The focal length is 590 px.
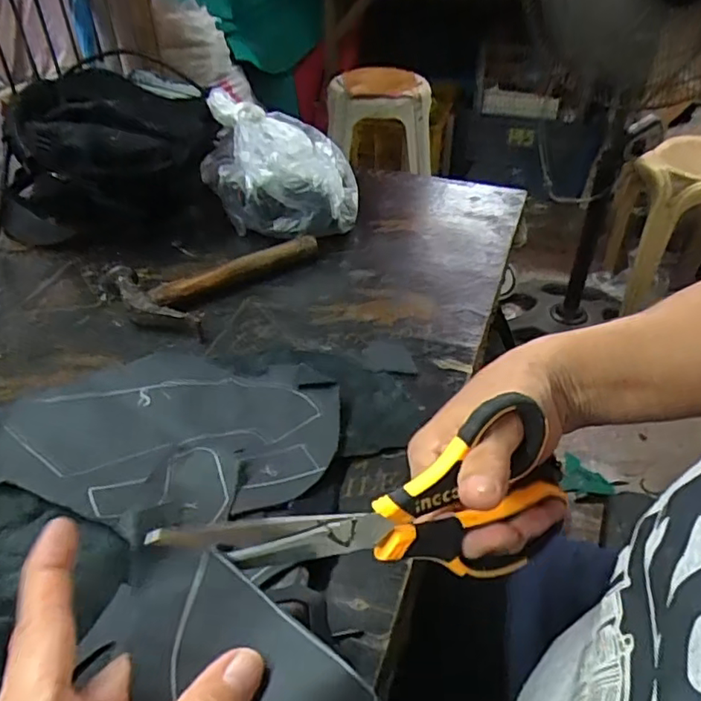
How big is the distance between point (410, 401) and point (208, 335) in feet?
0.593

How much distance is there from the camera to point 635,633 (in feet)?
0.758

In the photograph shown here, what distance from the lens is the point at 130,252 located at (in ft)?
1.977

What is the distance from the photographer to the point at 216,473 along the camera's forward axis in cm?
35.1

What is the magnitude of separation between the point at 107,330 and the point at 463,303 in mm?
310

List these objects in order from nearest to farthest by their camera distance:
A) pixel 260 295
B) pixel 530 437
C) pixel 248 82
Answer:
pixel 530 437, pixel 260 295, pixel 248 82

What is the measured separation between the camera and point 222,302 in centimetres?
53.1

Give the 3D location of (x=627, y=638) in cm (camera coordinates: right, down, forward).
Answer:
(11.0, 11.4, 23.4)

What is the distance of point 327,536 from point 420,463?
74mm

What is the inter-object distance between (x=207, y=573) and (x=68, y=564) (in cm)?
5.2

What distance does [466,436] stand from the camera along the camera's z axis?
0.276 meters

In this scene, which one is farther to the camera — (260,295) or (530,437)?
(260,295)

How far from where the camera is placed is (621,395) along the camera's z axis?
1.106 feet

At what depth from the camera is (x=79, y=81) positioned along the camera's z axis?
636mm

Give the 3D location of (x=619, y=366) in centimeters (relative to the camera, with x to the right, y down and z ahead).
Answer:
(15.2, 0.9, 33.5)

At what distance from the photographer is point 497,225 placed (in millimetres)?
630

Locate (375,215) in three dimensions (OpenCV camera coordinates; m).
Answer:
(0.028, -0.150, 0.657)

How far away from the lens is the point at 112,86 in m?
0.657

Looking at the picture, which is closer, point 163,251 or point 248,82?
point 163,251

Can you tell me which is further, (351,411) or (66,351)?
(66,351)

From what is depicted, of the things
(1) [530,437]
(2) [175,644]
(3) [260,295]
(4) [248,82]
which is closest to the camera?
(2) [175,644]

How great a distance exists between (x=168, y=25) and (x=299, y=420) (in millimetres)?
2055

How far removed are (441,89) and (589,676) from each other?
2.269m
